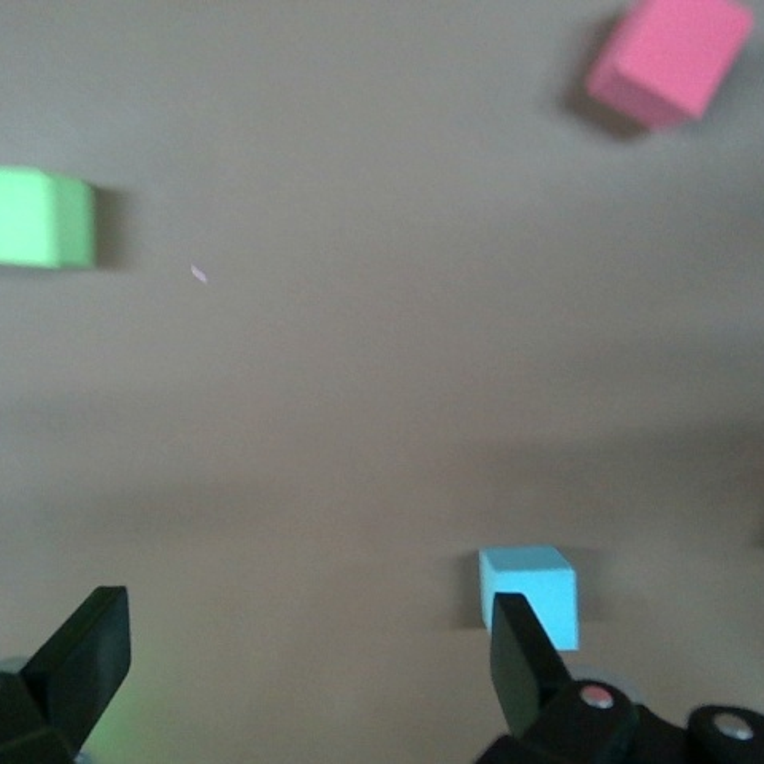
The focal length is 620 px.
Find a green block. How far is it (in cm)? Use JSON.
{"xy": [21, 215], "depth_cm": 40.0}
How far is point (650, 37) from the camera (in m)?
0.367
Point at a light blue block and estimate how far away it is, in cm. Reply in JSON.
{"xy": [534, 572], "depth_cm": 44.9}
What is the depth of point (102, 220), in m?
0.457
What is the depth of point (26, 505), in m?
0.512
